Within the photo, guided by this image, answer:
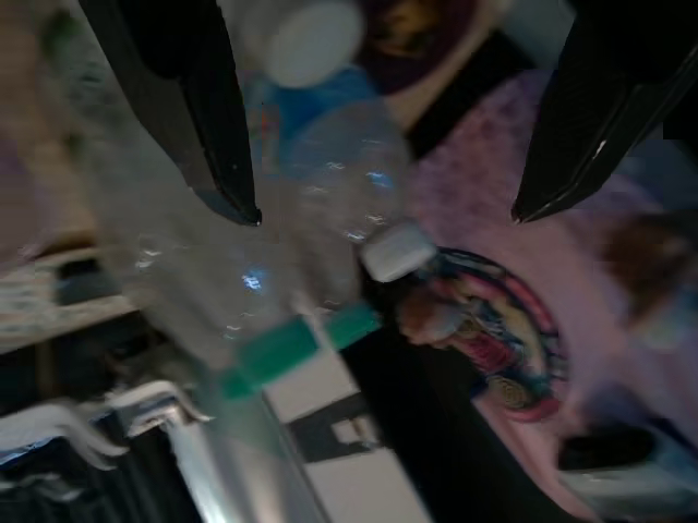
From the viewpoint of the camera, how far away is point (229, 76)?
3.18 inches

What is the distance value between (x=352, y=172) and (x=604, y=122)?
0.11m

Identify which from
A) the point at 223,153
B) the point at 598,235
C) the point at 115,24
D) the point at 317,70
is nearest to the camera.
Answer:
the point at 115,24

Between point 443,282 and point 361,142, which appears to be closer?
point 361,142

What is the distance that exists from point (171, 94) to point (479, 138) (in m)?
0.56

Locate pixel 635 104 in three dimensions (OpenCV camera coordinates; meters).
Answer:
(0.045, -0.026, 0.068)

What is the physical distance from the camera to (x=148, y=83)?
0.07 meters

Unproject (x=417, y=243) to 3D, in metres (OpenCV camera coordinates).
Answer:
(0.028, -0.010, 0.178)

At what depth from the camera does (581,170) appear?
0.08 meters

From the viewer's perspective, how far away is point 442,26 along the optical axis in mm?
309

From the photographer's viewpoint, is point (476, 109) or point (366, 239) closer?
point (366, 239)

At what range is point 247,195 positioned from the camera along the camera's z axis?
97 mm

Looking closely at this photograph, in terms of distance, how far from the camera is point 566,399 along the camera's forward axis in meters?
0.61

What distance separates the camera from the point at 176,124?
0.07 m

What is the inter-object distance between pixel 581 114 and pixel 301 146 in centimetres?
12.2

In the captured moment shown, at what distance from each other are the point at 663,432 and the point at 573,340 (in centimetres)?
14.9

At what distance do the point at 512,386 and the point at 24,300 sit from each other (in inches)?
25.79

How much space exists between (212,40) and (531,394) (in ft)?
2.29

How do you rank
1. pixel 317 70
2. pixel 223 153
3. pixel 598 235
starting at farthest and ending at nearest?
pixel 598 235 → pixel 317 70 → pixel 223 153

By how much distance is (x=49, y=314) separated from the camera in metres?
0.47

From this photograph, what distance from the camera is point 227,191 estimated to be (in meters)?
0.09

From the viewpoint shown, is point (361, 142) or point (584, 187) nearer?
point (584, 187)

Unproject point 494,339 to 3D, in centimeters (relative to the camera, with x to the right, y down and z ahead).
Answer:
(22.5, 11.0, 66.7)
